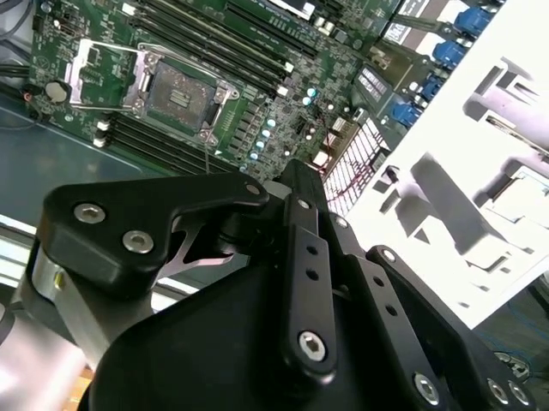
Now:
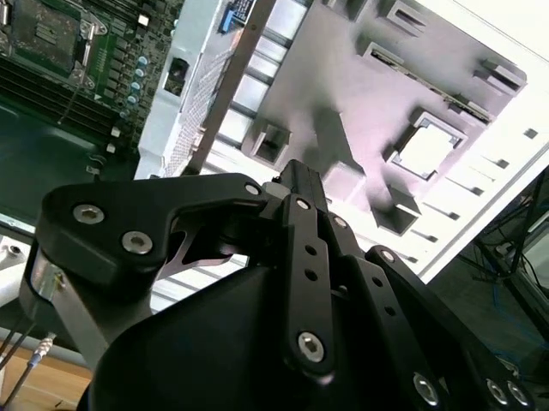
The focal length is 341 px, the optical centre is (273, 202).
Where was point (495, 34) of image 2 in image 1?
out of view
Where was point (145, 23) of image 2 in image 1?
[284, 93]
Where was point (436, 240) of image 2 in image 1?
[509, 271]
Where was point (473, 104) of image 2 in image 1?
out of view
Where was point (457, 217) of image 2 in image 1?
[532, 251]
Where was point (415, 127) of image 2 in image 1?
[512, 178]
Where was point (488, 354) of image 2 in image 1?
on the gripper
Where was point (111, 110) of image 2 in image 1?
[230, 164]
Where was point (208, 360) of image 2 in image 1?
on the gripper
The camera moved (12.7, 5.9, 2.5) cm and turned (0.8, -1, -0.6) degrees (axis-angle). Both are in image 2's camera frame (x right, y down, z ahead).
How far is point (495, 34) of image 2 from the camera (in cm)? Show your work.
Same point in image 1: out of view, so can't triangulate
Depth by eye: about 31.2 cm
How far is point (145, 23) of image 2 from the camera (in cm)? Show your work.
Same point in image 1: (284, 93)
Lens distortion: small
Corrected for the turn = (284, 93) rotated by (-0.8, 1, 0.6) degrees = (291, 98)
Shift in x = 291 - 145 = 146 px
Pixels from centre = 291 - 273 = 18 px
Depth = (focal length * move right - pixels from centre * move ahead) / shift = (341 * 12.7 - 18 * 2.5) / 146 = (4330.7 - 45) / 146 = 4285.7 / 146 = 29.4 cm
